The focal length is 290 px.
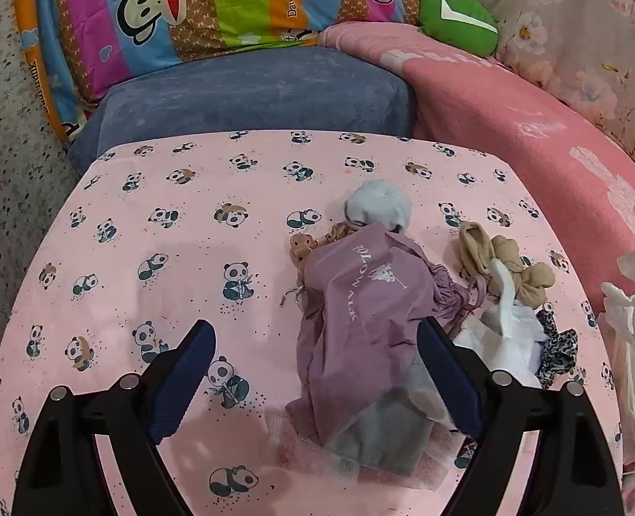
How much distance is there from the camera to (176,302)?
20.8 cm

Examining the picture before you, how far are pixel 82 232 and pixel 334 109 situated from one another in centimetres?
49.8

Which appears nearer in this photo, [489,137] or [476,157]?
[476,157]

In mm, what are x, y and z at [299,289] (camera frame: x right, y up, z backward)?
(-14, -24, -222)

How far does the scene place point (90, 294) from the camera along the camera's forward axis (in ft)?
0.66

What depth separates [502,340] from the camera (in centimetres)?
13.9

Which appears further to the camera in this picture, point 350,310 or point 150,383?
point 350,310

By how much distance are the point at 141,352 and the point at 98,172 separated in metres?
0.29

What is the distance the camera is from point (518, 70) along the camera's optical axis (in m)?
0.74

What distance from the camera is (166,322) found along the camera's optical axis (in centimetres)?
19.7

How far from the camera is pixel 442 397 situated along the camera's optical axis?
0.08m

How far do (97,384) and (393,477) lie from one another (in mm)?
223

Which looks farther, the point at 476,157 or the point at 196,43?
the point at 196,43

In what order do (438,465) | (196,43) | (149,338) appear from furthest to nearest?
(196,43) → (149,338) → (438,465)

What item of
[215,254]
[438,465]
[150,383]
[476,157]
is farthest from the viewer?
[476,157]

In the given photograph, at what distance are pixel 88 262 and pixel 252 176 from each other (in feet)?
0.67

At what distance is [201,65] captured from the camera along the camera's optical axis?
0.58 meters

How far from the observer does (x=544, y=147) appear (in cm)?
35.5

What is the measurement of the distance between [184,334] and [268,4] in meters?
0.83

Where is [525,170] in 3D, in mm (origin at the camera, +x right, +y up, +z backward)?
(371, 150, -395)

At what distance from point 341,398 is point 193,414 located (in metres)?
0.10

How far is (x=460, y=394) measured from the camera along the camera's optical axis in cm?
7.2

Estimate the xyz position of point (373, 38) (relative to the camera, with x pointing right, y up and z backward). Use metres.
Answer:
(0.166, 0.634, -0.644)
